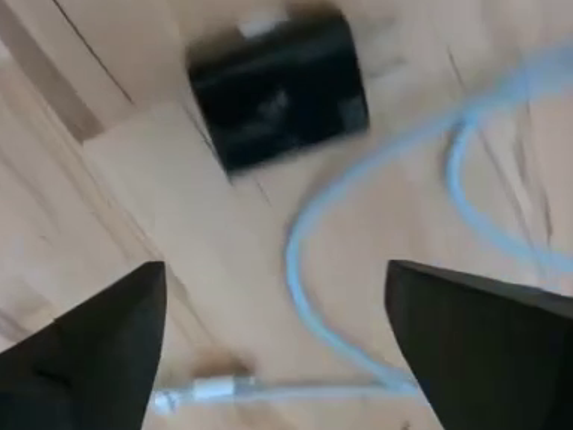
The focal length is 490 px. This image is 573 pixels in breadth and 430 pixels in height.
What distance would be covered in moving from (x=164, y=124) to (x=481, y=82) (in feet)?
0.31

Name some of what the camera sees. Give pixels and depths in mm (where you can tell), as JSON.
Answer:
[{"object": "white USB cable", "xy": [296, 247]}, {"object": "small black plug block", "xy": [279, 87], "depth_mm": 126}]

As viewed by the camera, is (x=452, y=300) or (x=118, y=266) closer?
(x=452, y=300)

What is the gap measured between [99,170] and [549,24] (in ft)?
0.45

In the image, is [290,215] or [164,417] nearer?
[290,215]

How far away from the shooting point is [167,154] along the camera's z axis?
13.9 centimetres

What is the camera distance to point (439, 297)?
9.0 centimetres

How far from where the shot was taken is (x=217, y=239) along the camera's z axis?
0.16m

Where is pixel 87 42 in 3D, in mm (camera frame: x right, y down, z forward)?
(-52, -45, 119)

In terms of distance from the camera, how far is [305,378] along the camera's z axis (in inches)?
7.84

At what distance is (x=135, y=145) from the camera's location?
136 millimetres

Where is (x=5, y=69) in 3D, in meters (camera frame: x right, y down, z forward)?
(-0.074, -0.038, 0.117)

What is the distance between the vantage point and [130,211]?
0.479ft

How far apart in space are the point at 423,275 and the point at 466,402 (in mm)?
25

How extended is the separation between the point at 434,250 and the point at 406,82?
64 mm

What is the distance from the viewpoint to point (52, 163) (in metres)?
0.13

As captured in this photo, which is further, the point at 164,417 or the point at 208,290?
the point at 164,417

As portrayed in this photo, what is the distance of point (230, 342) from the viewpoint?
0.18 meters
